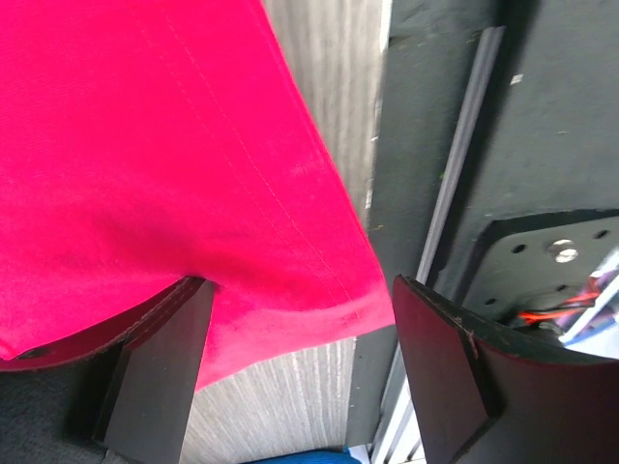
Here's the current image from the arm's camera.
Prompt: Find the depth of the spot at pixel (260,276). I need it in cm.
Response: About 14.1 cm

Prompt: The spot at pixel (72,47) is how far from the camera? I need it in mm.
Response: About 85 mm

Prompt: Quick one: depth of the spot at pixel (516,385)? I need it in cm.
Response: About 6.2 cm

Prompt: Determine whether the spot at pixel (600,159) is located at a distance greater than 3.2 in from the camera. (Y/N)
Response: Y

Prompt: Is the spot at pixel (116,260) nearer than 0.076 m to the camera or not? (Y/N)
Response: N

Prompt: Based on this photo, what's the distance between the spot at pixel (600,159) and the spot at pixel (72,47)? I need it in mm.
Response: About 177 mm

